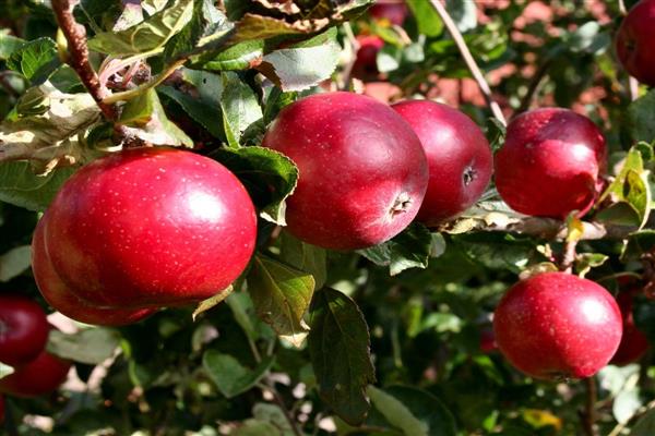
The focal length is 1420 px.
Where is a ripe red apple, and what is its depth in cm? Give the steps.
Position in the image: (149, 230)
Edge pixels: (44, 241), (255, 219)
Size in the image = √((255 - 44)² + (241 - 219)²) = 212 px
True size ≈ 7.6 cm
Depth = focal length · true size / size in the image = 1420 · 7.6 / 212 = 50.9 cm
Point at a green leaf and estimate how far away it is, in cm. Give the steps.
Position in the image: (341, 354)
Edge pixels: (329, 288), (353, 424)
Size in the image = √((353 - 329)² + (424 - 288)²) = 138 px
True size ≈ 6.4 cm
Depth = focal length · true size / size in the image = 1420 · 6.4 / 138 = 65.9 cm
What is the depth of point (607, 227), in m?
0.73
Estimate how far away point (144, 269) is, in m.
0.50
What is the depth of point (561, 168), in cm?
71.5
